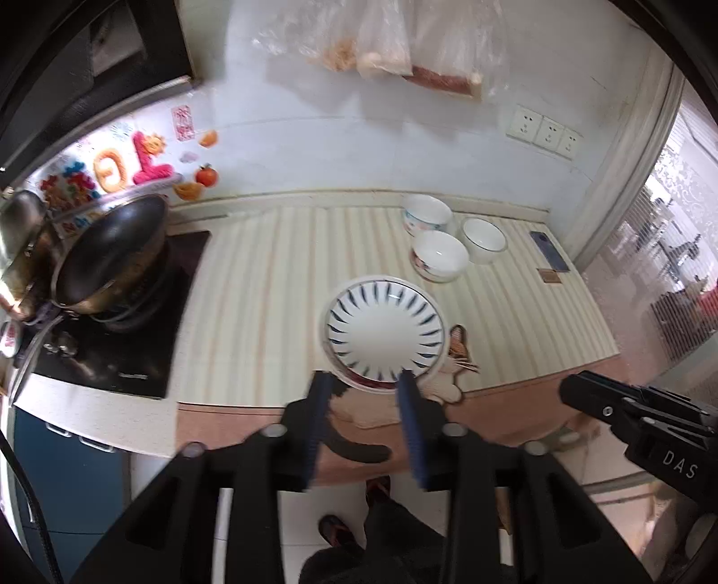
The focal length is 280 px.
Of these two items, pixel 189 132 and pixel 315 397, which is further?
pixel 189 132

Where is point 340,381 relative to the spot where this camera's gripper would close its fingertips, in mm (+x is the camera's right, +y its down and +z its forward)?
(-34, 83, 275)

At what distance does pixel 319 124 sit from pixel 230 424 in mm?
583

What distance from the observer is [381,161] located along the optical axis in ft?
1.91

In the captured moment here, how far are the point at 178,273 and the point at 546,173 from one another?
98.8 cm

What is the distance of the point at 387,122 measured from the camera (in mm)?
499

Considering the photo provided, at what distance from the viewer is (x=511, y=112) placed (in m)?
0.46

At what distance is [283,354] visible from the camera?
16.54 inches

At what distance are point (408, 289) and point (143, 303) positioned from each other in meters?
0.50

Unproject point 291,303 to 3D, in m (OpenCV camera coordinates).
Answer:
(-0.126, -0.001, 0.478)

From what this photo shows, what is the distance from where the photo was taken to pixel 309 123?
0.48 meters

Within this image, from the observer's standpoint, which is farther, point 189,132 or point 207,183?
point 207,183

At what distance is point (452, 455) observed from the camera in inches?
2.66

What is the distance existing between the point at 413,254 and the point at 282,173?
36.0cm

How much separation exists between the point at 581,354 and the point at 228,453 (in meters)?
0.67

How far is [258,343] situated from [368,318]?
189 millimetres

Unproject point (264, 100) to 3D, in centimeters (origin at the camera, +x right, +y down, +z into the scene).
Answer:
(-20.0, -41.1, 41.9)

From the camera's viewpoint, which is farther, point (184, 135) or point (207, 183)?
point (207, 183)

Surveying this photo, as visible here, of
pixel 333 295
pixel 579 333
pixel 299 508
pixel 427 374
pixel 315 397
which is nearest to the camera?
pixel 315 397

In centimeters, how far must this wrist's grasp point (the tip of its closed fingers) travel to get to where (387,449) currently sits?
28.1

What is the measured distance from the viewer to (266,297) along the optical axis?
48.0 centimetres

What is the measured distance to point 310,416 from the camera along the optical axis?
9.3 centimetres

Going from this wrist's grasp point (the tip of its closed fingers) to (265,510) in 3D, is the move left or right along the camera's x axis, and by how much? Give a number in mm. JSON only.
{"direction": "left", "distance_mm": 24}

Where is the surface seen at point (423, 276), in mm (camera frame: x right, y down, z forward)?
(119, -55, 532)

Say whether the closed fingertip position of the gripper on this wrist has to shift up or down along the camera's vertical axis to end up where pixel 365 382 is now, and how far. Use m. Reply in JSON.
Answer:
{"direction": "down", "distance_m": 0.070}

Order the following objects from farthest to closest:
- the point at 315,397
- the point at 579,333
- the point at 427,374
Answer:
1. the point at 579,333
2. the point at 427,374
3. the point at 315,397

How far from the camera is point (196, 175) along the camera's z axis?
0.53m
